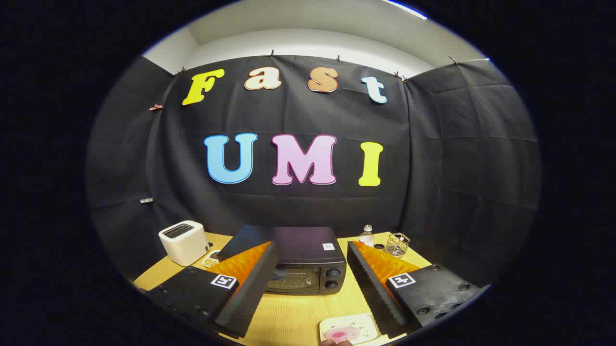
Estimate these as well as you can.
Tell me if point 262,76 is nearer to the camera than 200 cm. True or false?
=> true
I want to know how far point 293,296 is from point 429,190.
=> Around 106.6 cm.
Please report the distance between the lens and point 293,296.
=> 34.8 cm or so.
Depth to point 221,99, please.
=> The depth is 75.6 cm.
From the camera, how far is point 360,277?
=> About 9.2 cm.
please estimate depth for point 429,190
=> Its depth is about 87.3 cm.
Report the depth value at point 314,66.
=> About 83.7 cm.
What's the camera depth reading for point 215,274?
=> It's 6.3 cm away.
